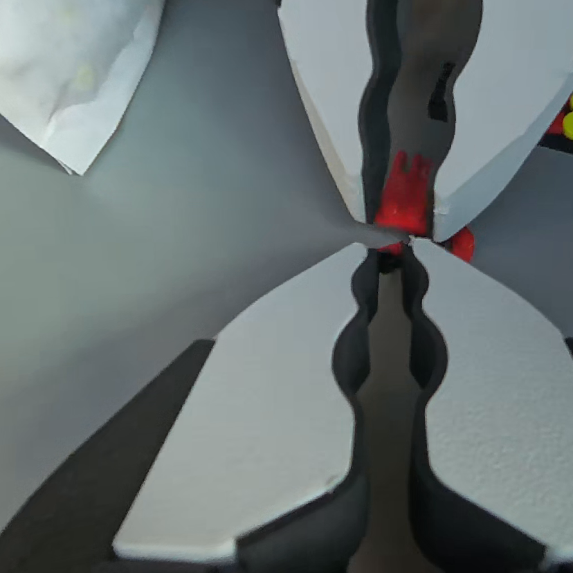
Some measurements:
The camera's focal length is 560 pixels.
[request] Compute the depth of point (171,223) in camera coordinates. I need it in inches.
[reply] 7.2
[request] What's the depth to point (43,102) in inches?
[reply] 7.0
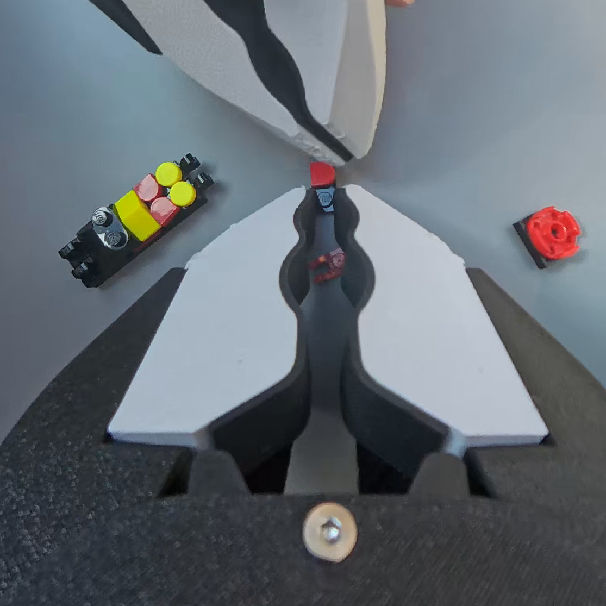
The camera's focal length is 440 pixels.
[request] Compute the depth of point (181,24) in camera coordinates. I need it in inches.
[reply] 3.8
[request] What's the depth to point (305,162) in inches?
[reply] 5.6
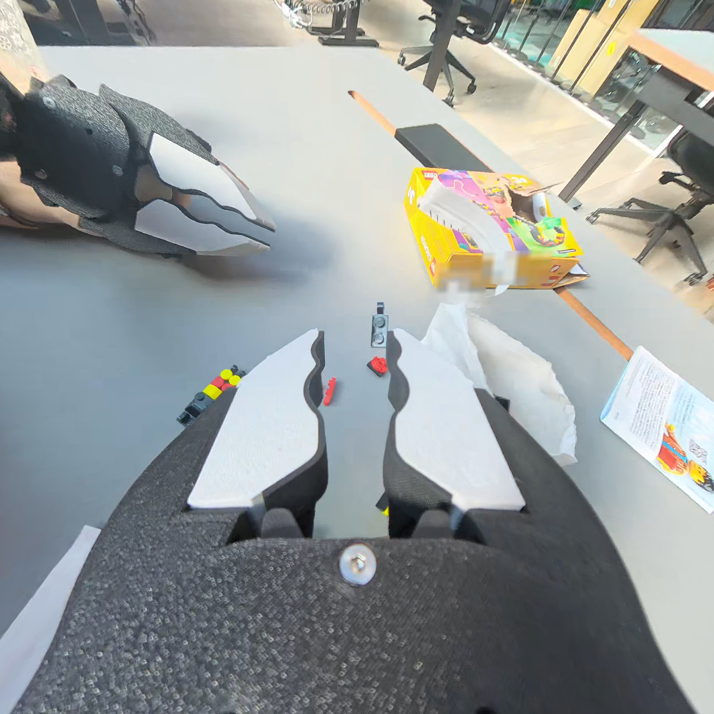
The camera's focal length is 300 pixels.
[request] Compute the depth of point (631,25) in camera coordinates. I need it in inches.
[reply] 108.3
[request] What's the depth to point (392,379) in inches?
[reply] 4.2
